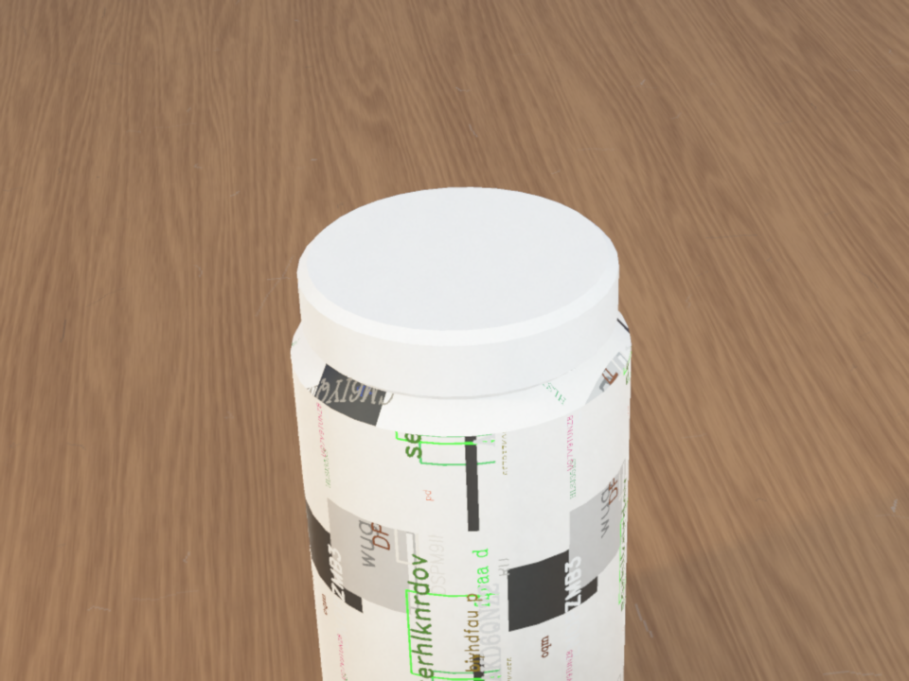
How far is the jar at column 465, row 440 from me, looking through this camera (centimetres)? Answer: 31.7 cm
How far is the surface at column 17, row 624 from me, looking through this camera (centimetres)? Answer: 44.0 cm
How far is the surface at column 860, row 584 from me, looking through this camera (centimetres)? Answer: 44.2 cm
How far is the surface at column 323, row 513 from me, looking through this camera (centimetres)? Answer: 34.5 cm
